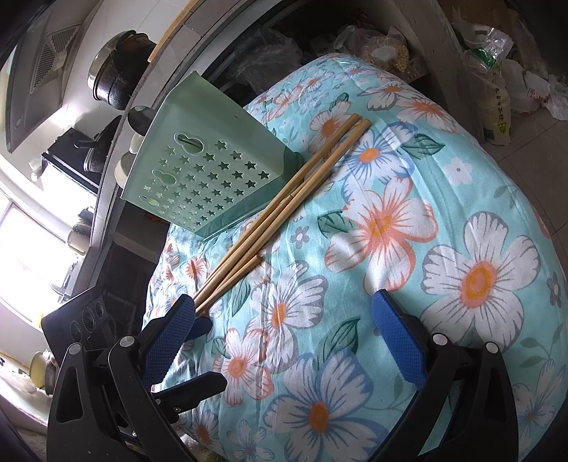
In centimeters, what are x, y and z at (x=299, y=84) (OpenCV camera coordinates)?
(2.9, -23.9, 28.9)

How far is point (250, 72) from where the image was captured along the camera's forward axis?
0.47 m

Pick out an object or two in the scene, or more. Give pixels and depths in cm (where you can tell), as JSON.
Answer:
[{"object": "dark pot", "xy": [117, 71]}, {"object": "floral cloth", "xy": [391, 220], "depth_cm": 11.3}, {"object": "basket", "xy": [206, 171], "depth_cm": 19.0}]

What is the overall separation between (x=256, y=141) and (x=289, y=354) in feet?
0.55

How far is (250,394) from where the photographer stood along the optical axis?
0.393 ft

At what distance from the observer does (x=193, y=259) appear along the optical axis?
10.47 inches

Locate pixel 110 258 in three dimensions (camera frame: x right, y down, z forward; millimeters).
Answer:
(-1114, 154, 1101)

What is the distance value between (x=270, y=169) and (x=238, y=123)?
0.05 meters

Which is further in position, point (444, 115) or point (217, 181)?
point (217, 181)

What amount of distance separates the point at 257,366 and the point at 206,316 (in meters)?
0.10

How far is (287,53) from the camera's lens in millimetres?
405

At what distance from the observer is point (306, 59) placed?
0.46 metres

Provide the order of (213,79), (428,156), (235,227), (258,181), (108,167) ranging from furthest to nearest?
(213,79) > (108,167) > (235,227) > (258,181) > (428,156)

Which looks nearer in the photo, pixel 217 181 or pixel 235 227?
pixel 217 181

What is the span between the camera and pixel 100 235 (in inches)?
30.40

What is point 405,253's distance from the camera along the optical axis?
0.10 m

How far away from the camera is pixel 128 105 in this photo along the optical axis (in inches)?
14.33

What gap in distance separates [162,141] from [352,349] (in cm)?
20.5
